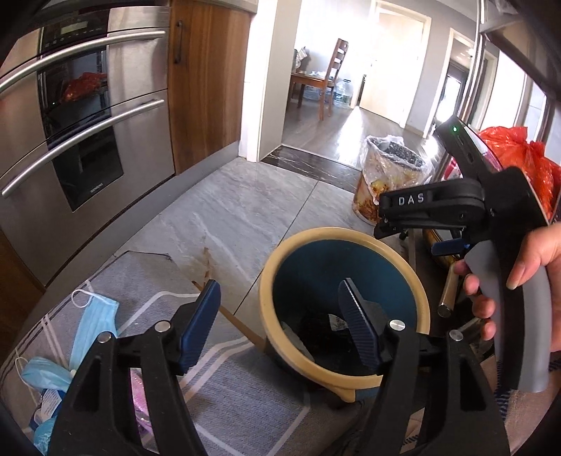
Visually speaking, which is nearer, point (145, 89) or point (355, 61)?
point (145, 89)

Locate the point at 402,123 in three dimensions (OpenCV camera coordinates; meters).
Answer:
(1.898, -1.615, 2.576)

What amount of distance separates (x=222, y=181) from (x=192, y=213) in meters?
0.226

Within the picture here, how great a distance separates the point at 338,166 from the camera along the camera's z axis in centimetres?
111.6

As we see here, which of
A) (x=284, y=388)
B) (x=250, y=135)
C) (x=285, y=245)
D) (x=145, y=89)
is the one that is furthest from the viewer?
(x=250, y=135)

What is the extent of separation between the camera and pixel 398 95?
2399 mm

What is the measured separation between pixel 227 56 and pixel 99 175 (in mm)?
626

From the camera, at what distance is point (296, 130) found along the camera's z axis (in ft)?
4.841

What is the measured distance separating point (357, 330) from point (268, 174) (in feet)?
3.038

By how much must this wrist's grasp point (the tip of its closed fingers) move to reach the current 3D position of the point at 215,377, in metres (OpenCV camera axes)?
(-0.070, 0.133, 0.066)

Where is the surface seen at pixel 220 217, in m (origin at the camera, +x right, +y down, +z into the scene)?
(-0.195, -0.044, 0.718)

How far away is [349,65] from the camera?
2.377 meters

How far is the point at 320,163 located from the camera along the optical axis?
1.113 m

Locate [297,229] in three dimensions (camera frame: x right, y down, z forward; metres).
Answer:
(0.067, -0.001, 0.719)

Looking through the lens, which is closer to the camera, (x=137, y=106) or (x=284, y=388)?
(x=284, y=388)

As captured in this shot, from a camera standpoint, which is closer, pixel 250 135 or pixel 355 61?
pixel 250 135

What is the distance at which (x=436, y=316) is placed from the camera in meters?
0.390

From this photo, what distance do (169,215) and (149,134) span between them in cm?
29.6

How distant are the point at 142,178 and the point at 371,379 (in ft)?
2.359

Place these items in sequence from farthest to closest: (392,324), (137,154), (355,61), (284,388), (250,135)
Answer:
(355,61) → (250,135) → (137,154) → (284,388) → (392,324)

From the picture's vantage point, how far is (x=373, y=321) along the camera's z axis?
7.7 cm

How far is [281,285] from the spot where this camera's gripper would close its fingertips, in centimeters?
20.4

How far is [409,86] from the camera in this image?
2184mm

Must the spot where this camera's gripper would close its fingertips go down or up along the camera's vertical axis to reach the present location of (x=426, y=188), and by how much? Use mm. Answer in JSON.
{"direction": "up", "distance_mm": 63}

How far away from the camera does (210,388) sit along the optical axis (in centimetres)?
18.6

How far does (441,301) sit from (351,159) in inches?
43.10

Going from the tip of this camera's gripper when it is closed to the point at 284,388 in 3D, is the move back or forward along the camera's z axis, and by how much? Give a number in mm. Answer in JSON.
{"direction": "forward", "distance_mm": 71}
